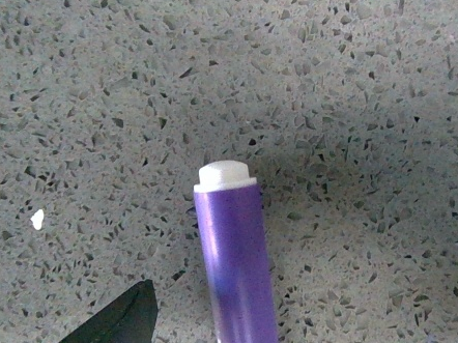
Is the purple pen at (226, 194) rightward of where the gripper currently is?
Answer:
Nope.
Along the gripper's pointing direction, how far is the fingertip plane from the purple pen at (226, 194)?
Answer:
6 millimetres.
